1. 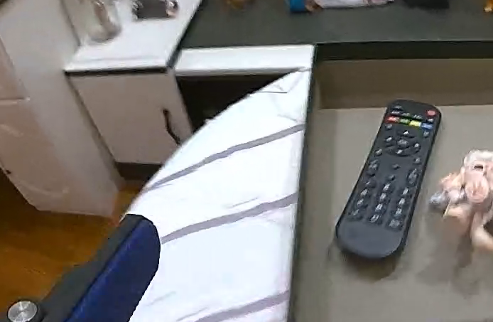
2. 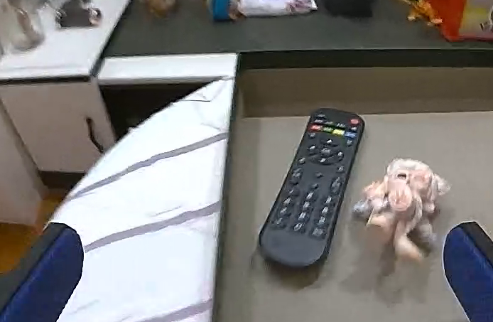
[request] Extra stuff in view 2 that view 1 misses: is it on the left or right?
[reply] Right
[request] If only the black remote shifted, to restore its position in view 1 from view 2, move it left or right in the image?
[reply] Right
